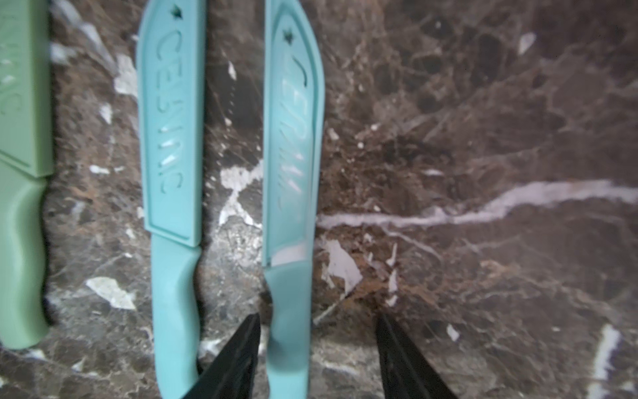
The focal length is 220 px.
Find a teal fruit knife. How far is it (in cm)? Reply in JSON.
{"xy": [293, 78], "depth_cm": 7.3}
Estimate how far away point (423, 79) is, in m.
0.072
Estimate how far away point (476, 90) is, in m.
0.072
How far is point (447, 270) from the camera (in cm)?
8.8
